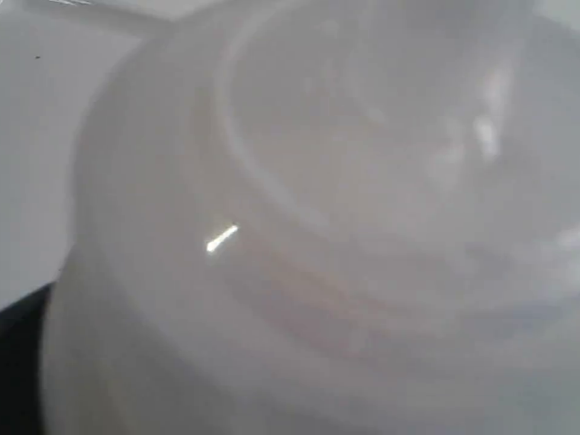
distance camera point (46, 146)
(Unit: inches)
I'd say 10.4 in.
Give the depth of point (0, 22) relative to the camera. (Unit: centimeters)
Depth: 32.5 cm.
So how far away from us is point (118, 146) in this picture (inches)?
I'd estimate 11.1 in.
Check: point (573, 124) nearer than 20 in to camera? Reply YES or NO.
YES.
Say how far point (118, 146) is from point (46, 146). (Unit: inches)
About 1.3 in apart.
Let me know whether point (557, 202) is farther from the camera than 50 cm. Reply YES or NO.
NO.
